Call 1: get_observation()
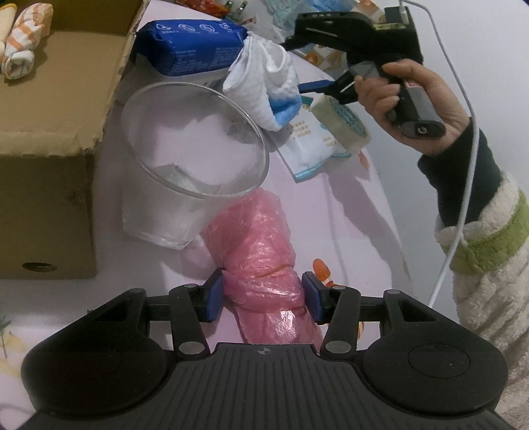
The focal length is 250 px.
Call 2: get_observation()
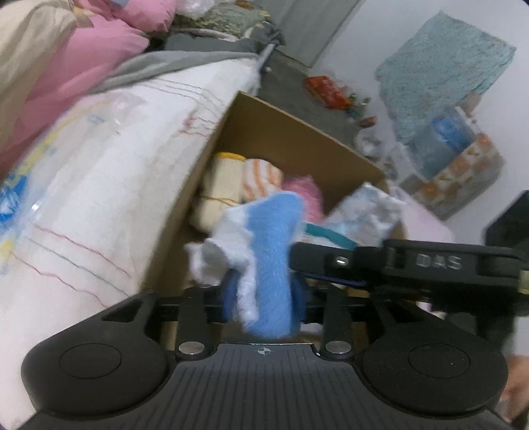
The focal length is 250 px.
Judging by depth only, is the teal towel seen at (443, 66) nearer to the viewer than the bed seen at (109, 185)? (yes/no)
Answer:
No.
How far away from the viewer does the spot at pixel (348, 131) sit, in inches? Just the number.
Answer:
69.9
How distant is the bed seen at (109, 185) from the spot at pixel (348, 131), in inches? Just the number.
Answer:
74.7
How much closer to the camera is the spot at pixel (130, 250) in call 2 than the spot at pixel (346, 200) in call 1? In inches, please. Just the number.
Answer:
5.9
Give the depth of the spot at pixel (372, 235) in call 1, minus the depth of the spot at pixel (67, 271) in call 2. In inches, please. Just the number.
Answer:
7.6
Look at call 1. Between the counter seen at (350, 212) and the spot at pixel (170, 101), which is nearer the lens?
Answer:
spot at pixel (170, 101)
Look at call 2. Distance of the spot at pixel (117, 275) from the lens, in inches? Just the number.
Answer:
5.6
